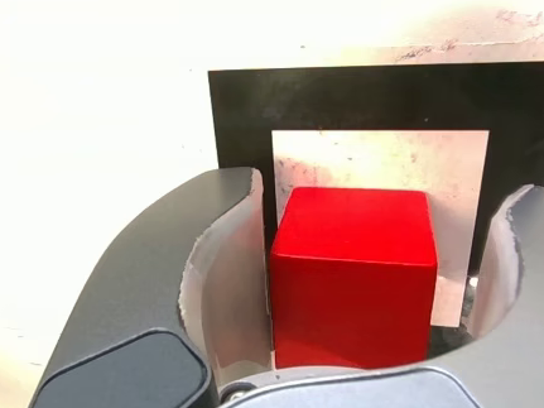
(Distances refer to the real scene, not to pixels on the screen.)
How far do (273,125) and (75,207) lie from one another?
0.081m

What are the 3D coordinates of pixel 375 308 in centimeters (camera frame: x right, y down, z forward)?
(2.6, 2.6, 12.4)

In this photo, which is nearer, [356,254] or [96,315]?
[96,315]

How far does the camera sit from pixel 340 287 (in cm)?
12.3

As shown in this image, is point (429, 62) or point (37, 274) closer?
point (429, 62)

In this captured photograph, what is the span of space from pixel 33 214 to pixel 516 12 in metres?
0.169

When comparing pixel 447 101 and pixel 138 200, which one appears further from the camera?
pixel 138 200

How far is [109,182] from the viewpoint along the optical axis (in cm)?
16.9

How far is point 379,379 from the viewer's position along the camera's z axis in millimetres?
61

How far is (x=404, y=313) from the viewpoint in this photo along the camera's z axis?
0.123m

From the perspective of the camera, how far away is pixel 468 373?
62 millimetres

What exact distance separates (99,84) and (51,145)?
31 mm

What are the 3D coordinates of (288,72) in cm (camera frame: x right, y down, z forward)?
(0.5, -3.7, 14.1)

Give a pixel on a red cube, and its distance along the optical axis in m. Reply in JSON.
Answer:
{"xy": [351, 282], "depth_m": 0.122}

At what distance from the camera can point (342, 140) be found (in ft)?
0.482

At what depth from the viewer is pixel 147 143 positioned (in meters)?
0.160

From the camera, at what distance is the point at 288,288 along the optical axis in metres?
0.127

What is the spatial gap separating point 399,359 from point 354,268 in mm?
30
